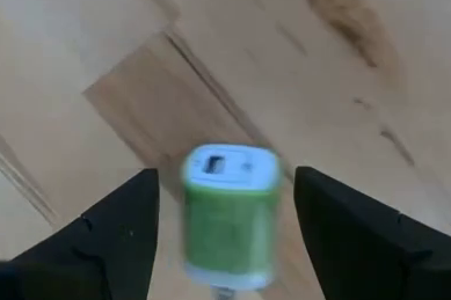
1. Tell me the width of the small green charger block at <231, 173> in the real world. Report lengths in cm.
For the small green charger block at <231, 173>, the width is 2.5 centimetres.
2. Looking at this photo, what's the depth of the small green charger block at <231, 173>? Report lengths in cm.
The range from the camera to the small green charger block at <231, 173> is 10.4 centimetres.
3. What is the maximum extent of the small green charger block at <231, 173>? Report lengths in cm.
The overall length of the small green charger block at <231, 173> works out to 4.2 centimetres.
